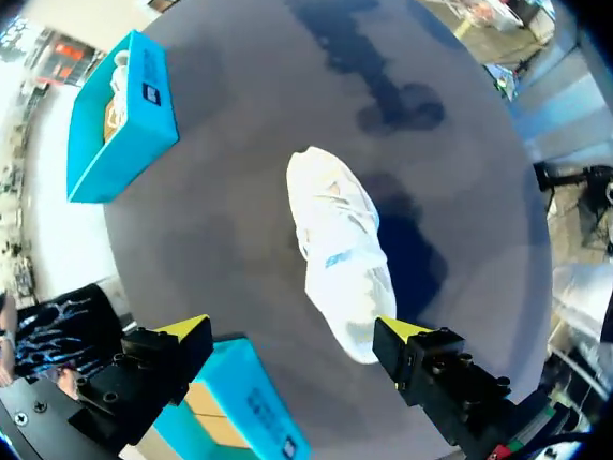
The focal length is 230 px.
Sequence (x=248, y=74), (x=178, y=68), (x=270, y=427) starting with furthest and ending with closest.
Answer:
(x=178, y=68)
(x=248, y=74)
(x=270, y=427)

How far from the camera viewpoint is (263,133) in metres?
0.351

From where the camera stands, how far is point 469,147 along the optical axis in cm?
29.0

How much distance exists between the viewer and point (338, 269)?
171 mm

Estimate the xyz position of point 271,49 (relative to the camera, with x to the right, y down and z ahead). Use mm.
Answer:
(-63, -358, 341)

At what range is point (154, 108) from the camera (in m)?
0.319

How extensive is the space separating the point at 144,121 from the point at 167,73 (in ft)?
0.791

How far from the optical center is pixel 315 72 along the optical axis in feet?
1.082

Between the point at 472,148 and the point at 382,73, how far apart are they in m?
0.199

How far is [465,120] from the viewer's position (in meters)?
0.287

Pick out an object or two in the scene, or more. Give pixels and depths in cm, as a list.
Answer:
- sneaker [341, 250]: 18.3 cm

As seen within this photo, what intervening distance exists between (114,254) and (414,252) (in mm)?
678

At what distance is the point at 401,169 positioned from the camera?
31.5cm

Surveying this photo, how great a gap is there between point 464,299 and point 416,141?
27.2 cm

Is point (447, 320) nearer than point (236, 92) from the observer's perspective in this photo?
Yes

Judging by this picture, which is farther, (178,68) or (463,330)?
(178,68)

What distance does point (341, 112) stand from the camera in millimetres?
327

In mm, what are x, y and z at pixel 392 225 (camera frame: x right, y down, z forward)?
(129, -7, 322)
